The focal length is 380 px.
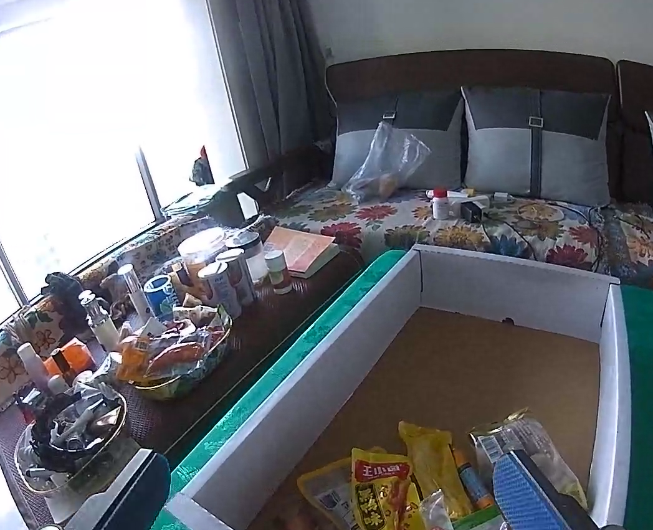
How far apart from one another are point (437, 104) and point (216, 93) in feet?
3.309

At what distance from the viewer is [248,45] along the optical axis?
5.075ft

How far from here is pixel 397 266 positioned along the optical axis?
1.758ft

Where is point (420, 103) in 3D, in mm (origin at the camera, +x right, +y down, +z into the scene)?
(370, -666, 1429)

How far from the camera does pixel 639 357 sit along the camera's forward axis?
1.291 feet

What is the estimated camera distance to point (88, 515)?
2.41 inches

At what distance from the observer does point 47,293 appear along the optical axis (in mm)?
994

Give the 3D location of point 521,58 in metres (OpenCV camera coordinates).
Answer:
(0.745, -0.857, 1.221)

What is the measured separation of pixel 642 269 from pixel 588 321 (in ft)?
1.736

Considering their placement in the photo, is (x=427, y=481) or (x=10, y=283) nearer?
(x=427, y=481)

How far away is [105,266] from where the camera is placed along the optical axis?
3.530 ft

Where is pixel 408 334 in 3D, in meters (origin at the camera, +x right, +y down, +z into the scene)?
(0.119, 0.099, 0.543)

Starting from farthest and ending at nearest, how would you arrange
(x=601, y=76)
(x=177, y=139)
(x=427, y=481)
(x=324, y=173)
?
(x=177, y=139), (x=324, y=173), (x=601, y=76), (x=427, y=481)

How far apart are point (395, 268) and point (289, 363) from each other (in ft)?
0.662

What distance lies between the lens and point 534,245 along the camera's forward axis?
89.8cm

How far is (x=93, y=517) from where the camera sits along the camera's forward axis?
2.40 inches

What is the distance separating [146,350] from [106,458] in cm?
21.0

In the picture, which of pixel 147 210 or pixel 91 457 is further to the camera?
pixel 147 210

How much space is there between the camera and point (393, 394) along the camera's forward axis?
44.3 centimetres

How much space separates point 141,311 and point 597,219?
4.321 ft

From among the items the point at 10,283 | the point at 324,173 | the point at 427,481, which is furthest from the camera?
the point at 10,283

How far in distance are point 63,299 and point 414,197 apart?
120.7 cm

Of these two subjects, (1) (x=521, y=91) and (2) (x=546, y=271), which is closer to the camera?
(2) (x=546, y=271)
